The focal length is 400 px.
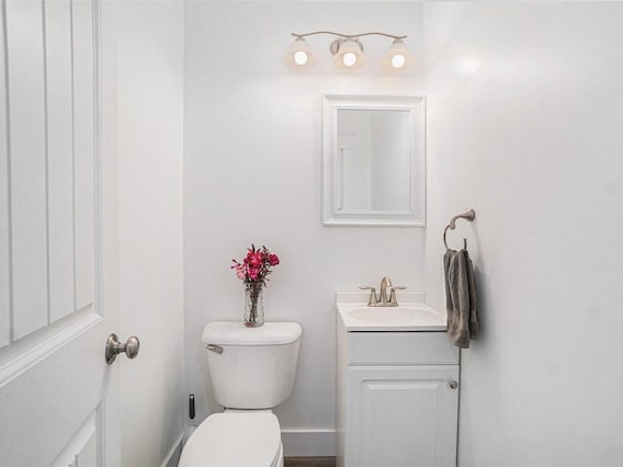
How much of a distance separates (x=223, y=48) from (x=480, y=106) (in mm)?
1333

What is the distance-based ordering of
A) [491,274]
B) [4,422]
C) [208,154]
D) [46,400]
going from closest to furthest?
[4,422]
[46,400]
[491,274]
[208,154]

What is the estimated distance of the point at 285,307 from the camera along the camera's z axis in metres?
2.08

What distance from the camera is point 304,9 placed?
6.79 feet

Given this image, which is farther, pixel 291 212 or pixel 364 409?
pixel 291 212

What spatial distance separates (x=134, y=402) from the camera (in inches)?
57.9

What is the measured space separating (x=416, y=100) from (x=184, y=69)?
1.18 m

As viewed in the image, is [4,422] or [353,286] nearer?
[4,422]

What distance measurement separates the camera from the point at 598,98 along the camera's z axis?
841 mm

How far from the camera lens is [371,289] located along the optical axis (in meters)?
2.01

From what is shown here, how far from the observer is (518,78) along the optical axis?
115 cm

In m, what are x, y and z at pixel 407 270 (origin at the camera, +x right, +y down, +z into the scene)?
(0.50, 0.19, 2.07)

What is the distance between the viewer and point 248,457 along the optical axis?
52.9 inches

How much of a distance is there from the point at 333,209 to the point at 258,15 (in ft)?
3.49

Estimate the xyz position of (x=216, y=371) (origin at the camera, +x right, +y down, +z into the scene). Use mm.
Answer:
(-433, 632, 1865)

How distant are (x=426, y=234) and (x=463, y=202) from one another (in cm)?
52

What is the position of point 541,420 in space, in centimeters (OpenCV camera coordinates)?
(60, 49, 103)

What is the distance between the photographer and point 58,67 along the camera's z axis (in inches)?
24.1

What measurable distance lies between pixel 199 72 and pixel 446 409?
6.33 ft

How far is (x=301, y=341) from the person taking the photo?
2.08 m

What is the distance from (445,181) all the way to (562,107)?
2.73 feet

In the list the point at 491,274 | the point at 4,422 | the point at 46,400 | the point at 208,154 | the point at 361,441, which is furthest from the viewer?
the point at 208,154

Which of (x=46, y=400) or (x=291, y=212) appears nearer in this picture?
(x=46, y=400)
